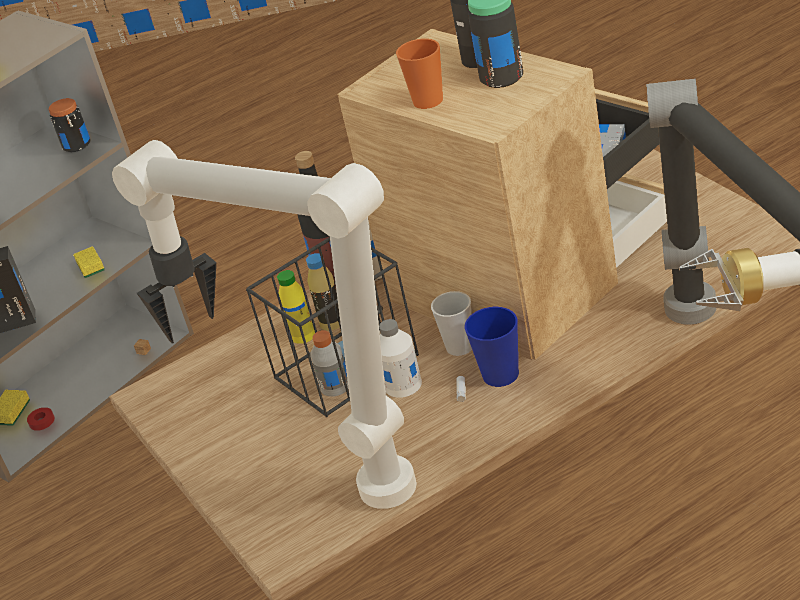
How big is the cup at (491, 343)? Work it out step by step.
Real size ≈ 13.0 cm
Endpoints: (490, 307), (493, 386)
Size in pixels = √((493 - 490)² + (386 - 307)²) = 79 px
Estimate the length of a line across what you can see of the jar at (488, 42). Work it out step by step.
Real size ≈ 7.0 cm
Endpoints: (473, 45), (518, 38)
Size in pixels = √((518 - 473)² + (45 - 38)²) = 46 px
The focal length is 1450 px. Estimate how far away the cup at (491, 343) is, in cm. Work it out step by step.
Distance from the camera = focal length × real size / size in pixels = 1450 × 13.0 / 79 = 238.6 cm
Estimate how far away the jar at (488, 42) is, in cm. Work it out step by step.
Distance from the camera = focal length × real size / size in pixels = 1450 × 7.0 / 46 = 220.7 cm
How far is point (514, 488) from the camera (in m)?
3.370
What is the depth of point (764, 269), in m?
1.930
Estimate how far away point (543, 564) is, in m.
3.172
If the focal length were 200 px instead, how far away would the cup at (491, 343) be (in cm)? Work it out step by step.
Distance from the camera = focal length × real size / size in pixels = 200 × 13.0 / 79 = 32.9 cm
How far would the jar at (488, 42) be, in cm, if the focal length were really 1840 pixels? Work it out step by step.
Distance from the camera = focal length × real size / size in pixels = 1840 × 7.0 / 46 = 280.0 cm
